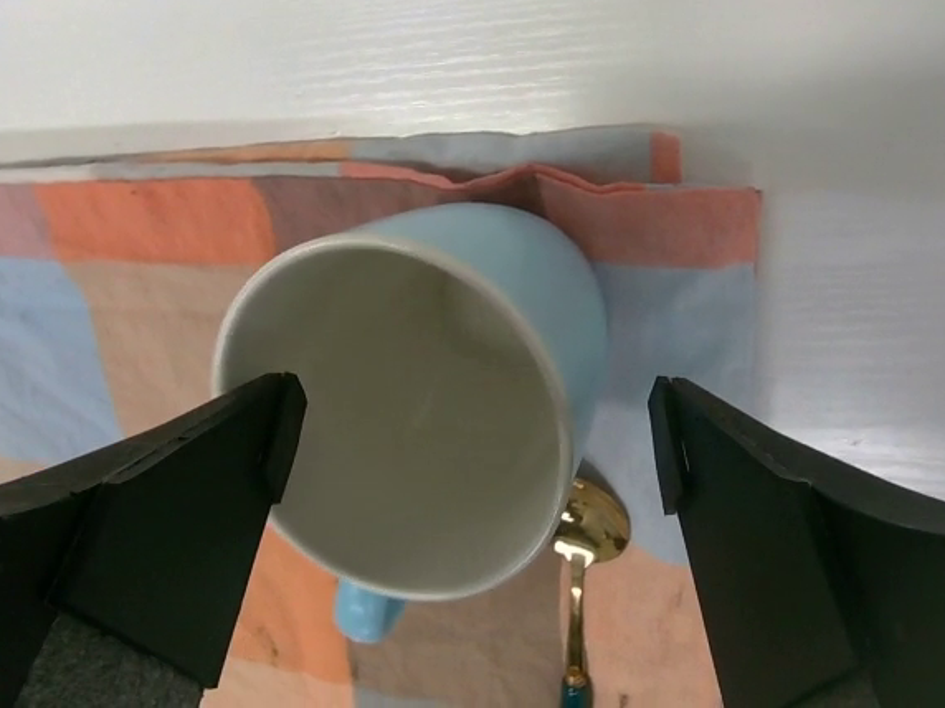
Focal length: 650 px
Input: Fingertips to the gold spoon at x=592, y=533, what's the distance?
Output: 10.6 cm
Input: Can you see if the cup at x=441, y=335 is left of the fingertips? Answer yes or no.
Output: yes
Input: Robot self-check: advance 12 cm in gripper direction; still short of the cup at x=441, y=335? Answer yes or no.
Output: no
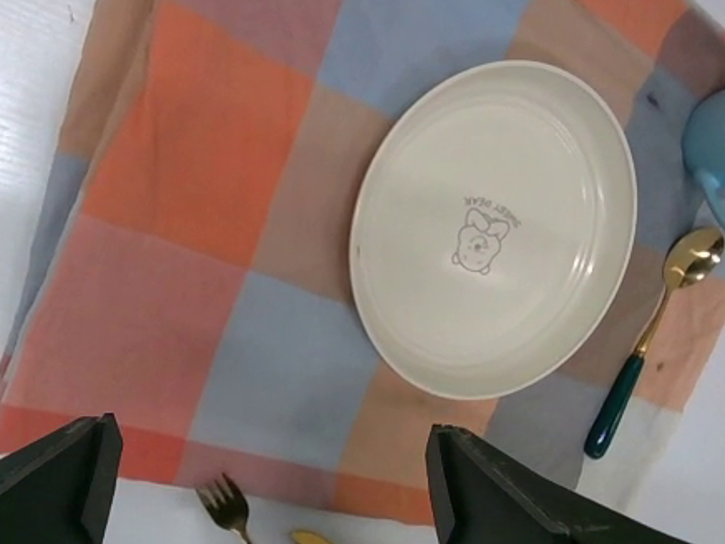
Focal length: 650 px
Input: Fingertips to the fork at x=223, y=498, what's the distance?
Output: 25.8 cm
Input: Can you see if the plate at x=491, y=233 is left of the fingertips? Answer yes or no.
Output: no
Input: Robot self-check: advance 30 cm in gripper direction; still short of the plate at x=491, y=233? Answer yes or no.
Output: no
